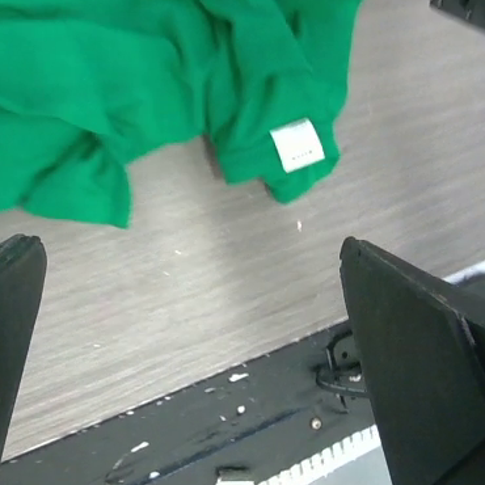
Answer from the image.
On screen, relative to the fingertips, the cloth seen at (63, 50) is higher.
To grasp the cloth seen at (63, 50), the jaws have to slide left.
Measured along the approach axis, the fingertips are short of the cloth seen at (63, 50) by 19.8cm.
